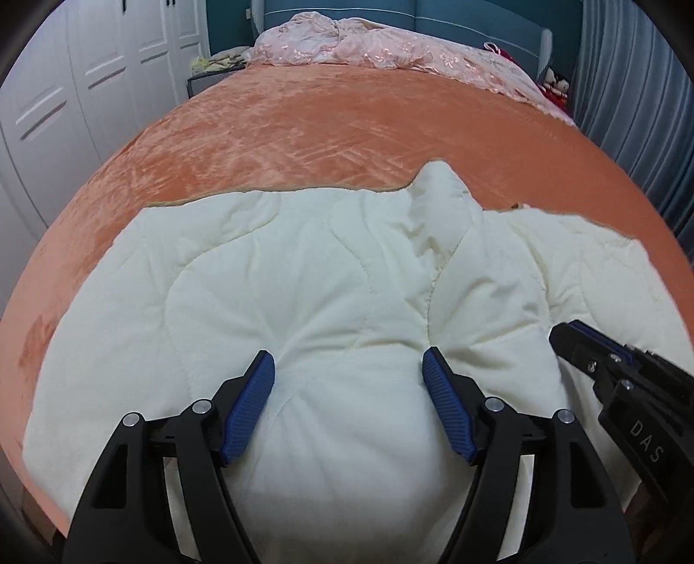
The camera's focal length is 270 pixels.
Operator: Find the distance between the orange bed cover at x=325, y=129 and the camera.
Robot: 356 millimeters.
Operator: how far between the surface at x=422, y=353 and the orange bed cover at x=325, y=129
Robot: 359 millimeters.
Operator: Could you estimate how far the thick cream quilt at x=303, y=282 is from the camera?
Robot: 135 millimeters.
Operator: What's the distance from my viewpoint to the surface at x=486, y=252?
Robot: 137 millimeters.
